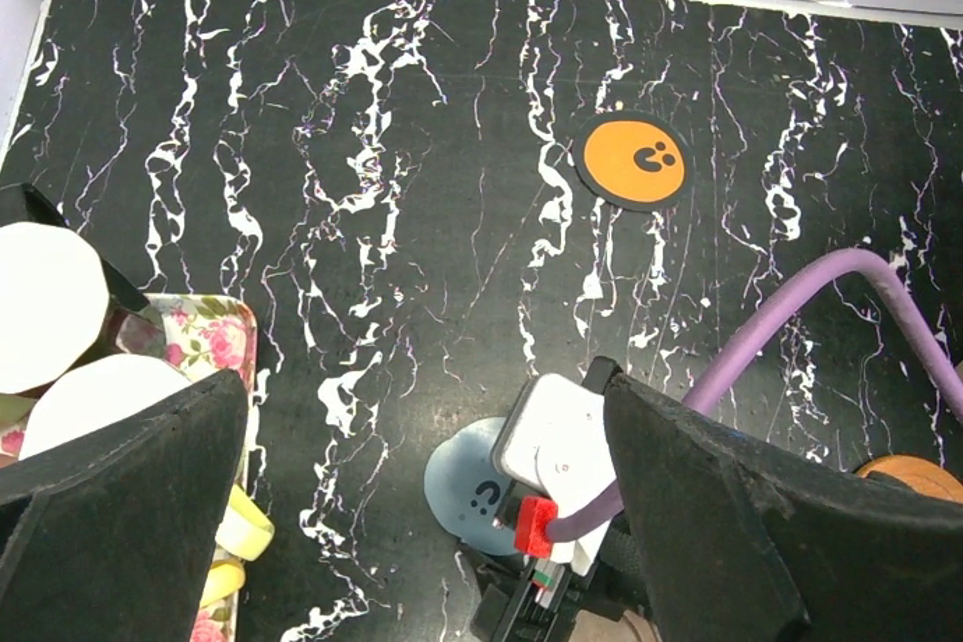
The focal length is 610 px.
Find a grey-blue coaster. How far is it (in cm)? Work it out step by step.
Position in the image: (466, 487)
Opposite edges: (462, 429), (473, 547)
Size in the image = √((473 − 462)² + (547 − 429)²) = 119 px
True size ≈ 7.2 cm
Distance = focal length × true size / size in the image = 610 × 7.2 / 119 = 36.9 cm
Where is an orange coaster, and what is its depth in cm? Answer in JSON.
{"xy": [923, 475], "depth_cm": 38.7}
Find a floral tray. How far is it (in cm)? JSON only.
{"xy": [211, 334], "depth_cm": 39.5}
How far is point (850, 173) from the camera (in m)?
0.450
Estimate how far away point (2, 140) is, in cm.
42.7
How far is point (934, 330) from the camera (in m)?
0.421
